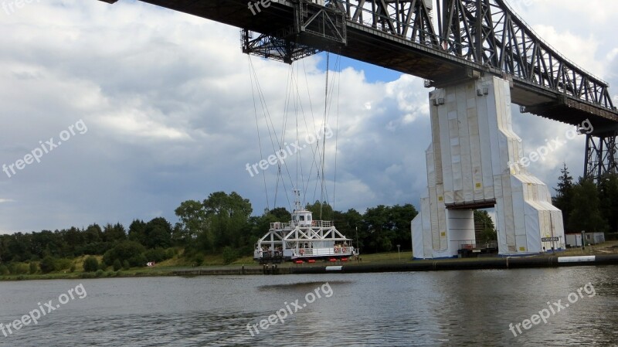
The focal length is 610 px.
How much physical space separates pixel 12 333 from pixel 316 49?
27.6 meters

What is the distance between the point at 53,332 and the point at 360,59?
115 feet

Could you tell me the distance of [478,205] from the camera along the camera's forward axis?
203 ft

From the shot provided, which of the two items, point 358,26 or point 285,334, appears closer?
point 285,334

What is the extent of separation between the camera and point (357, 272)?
64.9m

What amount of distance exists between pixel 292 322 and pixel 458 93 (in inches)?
1705

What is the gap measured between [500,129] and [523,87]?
1296cm

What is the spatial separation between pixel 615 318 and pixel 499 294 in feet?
32.5

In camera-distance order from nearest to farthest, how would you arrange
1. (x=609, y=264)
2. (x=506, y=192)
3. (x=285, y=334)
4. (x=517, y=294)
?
(x=285, y=334), (x=517, y=294), (x=609, y=264), (x=506, y=192)

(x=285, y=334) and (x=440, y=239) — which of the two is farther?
(x=440, y=239)

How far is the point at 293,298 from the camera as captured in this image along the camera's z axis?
3753cm

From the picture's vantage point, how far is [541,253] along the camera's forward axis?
184ft

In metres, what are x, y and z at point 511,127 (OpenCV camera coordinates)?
(20.28, -4.58, 61.72)

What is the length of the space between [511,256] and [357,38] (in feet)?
85.1

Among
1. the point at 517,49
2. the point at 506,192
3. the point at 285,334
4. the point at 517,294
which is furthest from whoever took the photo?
the point at 517,49

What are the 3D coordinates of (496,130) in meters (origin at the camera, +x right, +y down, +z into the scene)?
(18.38, -4.24, 60.31)

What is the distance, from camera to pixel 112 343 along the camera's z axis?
23359 mm

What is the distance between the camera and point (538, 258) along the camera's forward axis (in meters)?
50.7

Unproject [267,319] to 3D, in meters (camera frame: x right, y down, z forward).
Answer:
(-1.86, 6.57, 27.66)

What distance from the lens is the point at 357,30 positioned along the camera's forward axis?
47.5m

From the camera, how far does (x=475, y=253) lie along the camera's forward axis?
205ft

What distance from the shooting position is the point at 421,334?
20562mm

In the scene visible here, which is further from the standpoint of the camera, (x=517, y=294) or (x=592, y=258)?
(x=592, y=258)
